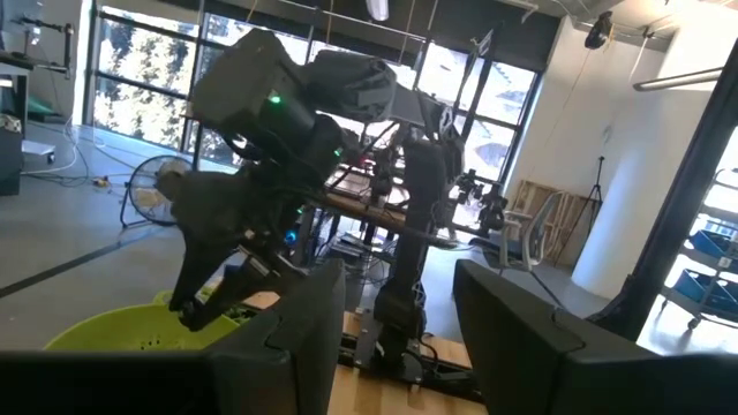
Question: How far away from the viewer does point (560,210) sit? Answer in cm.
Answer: 421.4 cm

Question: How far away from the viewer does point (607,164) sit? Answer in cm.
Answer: 398.3 cm

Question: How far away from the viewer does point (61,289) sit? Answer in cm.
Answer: 203.1 cm

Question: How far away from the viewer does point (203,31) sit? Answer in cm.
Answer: 449.2 cm

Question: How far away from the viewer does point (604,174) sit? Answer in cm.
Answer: 400.2 cm

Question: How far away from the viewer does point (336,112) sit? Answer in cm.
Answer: 31.0 cm

